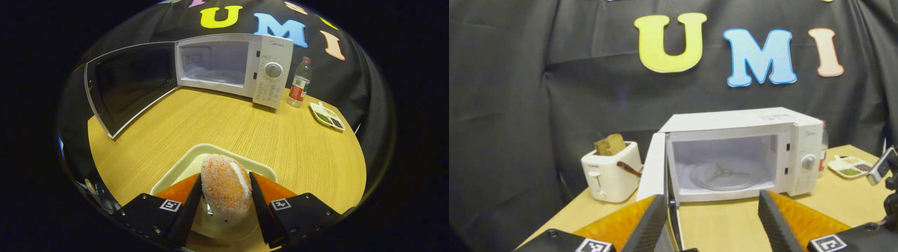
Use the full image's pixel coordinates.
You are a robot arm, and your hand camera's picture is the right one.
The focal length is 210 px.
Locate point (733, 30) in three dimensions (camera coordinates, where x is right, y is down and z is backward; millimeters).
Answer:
(279, -523, -854)

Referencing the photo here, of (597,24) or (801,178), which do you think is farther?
(597,24)

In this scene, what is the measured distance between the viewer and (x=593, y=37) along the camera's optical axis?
0.86 meters

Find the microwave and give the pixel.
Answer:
(740, 152)

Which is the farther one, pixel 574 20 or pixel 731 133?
pixel 574 20

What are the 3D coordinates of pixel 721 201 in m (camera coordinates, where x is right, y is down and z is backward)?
(0.137, 0.265, -0.571)

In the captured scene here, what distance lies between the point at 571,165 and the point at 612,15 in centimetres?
87.9

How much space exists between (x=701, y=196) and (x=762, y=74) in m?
0.70

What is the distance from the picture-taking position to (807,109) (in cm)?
86.7

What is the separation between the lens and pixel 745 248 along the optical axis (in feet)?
1.17

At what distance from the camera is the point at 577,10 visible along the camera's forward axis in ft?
2.77

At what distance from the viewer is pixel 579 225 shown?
0.47 m

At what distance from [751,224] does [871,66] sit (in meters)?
1.18

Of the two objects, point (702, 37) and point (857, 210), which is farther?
point (702, 37)

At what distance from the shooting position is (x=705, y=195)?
0.56 m

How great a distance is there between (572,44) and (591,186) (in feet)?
2.48

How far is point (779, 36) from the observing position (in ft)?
2.74

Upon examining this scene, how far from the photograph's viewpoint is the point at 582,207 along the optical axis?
57.1cm
